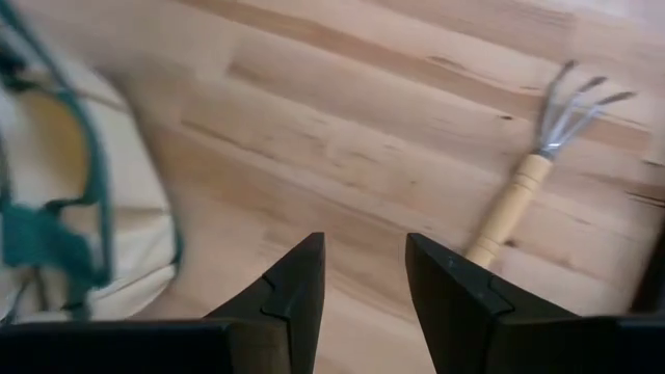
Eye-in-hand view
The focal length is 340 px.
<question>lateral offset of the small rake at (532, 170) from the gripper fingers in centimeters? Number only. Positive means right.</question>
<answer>12.9</answer>
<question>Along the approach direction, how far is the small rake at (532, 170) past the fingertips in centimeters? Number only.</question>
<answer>13.5</answer>
